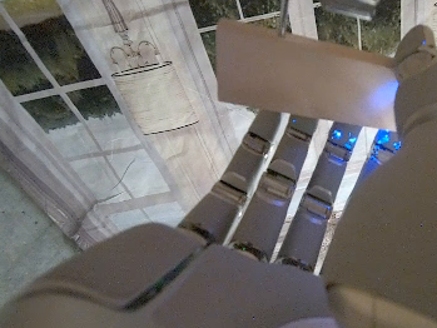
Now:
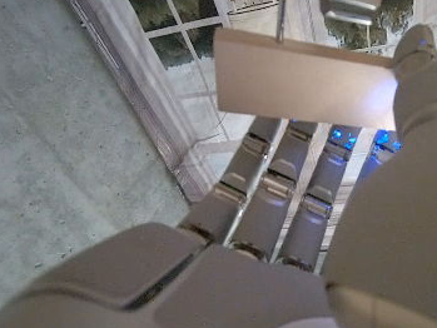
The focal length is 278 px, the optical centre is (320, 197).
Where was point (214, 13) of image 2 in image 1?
[96, 75]
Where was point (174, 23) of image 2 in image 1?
[50, 86]
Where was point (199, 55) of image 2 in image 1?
[86, 116]
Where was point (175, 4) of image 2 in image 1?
[49, 67]
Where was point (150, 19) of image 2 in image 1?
[19, 83]
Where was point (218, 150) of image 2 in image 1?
[122, 209]
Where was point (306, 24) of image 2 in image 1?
[199, 83]
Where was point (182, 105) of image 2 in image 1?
[72, 168]
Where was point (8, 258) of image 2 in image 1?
out of view
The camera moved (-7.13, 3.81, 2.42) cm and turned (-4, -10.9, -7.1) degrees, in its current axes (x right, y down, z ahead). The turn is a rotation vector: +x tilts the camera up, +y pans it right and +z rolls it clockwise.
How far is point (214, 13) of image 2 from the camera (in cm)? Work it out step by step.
Match in image 1: (96, 75)
Lens distortion: small, but non-square pixels can throw off triangulation
Estimated depth: about 51.2 cm
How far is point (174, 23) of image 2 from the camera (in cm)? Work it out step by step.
Match in image 1: (50, 86)
Lens distortion: small, but non-square pixels can throw off triangulation
Estimated depth: about 53.3 cm
